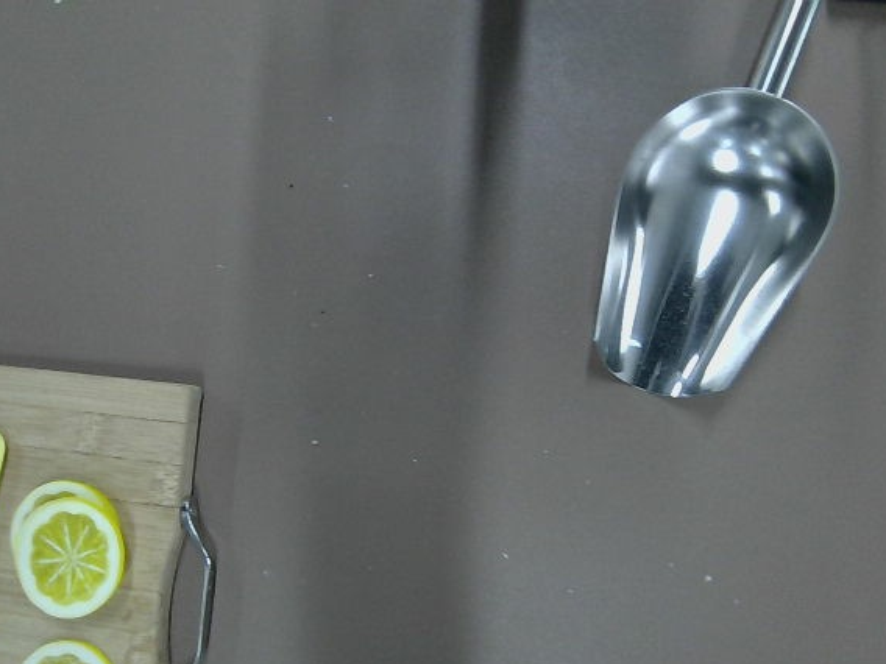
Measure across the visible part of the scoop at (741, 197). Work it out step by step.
Real size ≈ 9.7 cm
Opposite edges: (627, 169), (830, 220)
Apparent size = sqrt((830 - 627)^2 + (220 - 169)^2) = 209 px
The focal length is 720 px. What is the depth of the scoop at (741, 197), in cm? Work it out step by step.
Depth = focal length * real size / apparent size = 720 * 9.7 / 209 = 33.4 cm
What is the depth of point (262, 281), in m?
0.400
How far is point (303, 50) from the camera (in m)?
0.405
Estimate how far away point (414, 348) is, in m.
0.389
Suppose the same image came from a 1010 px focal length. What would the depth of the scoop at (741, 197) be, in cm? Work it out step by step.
Depth = focal length * real size / apparent size = 1010 * 9.7 / 209 = 46.9 cm
